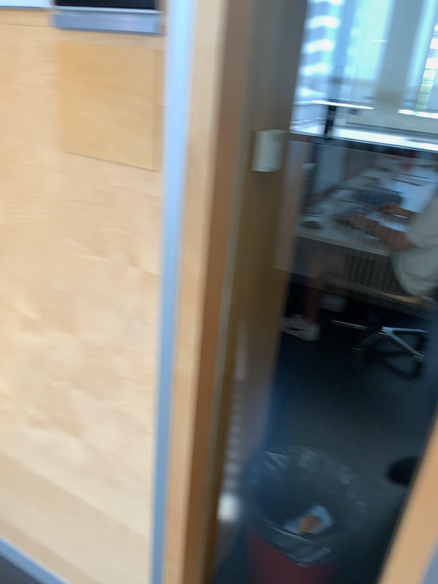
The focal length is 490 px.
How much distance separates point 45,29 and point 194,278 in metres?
0.50

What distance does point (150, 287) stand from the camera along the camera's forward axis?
2.91 feet

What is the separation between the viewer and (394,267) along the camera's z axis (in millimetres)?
2676

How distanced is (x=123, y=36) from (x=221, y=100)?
182mm

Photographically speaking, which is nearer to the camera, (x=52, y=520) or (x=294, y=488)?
(x=52, y=520)

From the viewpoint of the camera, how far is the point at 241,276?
1272 mm

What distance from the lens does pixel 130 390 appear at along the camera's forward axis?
3.35 ft

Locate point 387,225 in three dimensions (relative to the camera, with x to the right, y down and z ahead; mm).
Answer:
(987, -348, 2820)

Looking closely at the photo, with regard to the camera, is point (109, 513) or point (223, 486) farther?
point (223, 486)

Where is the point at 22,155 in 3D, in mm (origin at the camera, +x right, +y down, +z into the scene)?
(-382, -256, 950)

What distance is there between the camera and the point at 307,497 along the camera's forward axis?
162 centimetres

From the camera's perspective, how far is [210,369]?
1.02 meters

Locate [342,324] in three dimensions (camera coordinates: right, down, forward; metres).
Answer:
(0.79, 0.24, 3.10)

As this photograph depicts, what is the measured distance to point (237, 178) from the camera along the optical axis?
1.06 meters

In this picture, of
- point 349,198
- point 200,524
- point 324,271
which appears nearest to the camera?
point 200,524

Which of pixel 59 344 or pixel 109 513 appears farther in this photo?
pixel 109 513

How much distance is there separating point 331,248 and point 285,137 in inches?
67.6

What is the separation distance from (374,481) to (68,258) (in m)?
1.61

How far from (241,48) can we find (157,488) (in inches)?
35.8

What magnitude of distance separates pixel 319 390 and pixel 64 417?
1711 millimetres

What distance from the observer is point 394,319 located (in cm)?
312

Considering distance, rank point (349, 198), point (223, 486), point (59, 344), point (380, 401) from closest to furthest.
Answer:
point (59, 344) < point (223, 486) < point (380, 401) < point (349, 198)

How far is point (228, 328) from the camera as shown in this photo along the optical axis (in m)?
1.25
